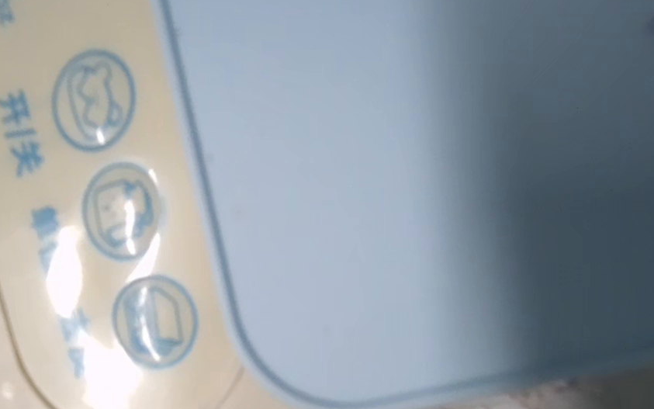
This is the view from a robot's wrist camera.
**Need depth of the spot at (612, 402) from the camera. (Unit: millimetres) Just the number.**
88

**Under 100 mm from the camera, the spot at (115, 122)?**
yes

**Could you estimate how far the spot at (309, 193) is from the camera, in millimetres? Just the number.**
71

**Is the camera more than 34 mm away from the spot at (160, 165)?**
yes

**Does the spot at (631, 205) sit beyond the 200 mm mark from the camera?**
no

